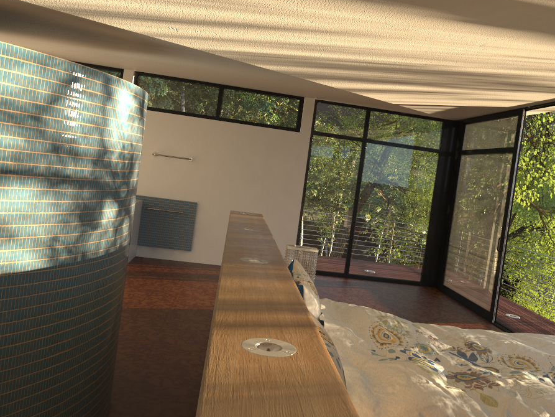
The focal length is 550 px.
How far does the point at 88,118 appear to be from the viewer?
2.31 meters

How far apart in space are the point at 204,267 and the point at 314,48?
16.7 feet

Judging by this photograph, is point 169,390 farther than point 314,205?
No

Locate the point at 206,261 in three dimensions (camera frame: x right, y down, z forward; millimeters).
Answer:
(-982, 723, 7705)

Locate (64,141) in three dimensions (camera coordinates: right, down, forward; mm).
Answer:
(-830, -263, 2210)

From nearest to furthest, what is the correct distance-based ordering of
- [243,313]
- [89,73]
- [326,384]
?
[326,384] → [243,313] → [89,73]

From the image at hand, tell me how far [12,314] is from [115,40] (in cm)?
150

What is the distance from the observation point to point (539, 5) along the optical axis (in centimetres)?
194

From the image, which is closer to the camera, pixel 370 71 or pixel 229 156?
pixel 370 71

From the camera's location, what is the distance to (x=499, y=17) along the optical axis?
6.96 ft

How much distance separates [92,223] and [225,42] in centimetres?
101

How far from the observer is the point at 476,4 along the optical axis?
1938 mm

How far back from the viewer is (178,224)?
25.0 ft

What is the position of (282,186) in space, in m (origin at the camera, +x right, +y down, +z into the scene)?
(0.07, -0.31, 7.70)

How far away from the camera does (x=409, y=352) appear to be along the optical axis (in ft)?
8.63

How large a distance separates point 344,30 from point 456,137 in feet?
19.9

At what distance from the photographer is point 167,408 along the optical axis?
10.5 feet

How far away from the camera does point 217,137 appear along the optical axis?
24.9 feet

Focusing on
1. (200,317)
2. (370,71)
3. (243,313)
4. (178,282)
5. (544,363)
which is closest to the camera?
(243,313)

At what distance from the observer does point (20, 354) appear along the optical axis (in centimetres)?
219

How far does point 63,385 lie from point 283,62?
1.95 m

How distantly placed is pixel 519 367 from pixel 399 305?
3.78m

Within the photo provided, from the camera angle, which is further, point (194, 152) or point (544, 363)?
point (194, 152)
